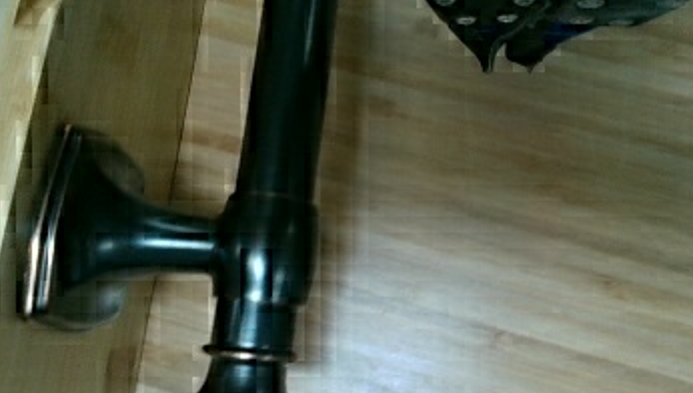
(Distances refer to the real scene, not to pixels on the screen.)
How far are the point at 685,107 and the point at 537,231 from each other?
7.4cm

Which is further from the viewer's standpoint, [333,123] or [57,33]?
[333,123]

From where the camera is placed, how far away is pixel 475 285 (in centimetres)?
21.9

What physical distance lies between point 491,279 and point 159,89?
0.437 ft

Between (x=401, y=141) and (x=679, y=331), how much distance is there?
0.12 meters

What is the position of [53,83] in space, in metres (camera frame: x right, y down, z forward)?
(-0.070, -0.027, 0.152)

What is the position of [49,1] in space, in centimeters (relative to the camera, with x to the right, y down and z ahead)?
(-7.1, -4.7, 15.1)

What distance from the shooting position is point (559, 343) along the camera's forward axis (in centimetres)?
21.3

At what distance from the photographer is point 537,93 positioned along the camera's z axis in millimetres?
232

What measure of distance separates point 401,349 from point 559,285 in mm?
60

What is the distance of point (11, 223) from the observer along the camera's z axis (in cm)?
14.1

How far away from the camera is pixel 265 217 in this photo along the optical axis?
6.42 inches

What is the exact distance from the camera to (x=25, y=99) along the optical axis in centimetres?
14.5

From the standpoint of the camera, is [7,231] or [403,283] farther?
[403,283]

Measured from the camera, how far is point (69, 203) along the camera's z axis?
0.15 metres

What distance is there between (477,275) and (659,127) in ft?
0.29

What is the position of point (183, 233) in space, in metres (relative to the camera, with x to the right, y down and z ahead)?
(-0.042, 0.010, 0.163)

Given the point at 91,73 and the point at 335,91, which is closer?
the point at 91,73

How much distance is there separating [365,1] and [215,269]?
133mm

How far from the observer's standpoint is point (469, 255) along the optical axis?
0.726 ft

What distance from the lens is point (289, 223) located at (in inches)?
6.44
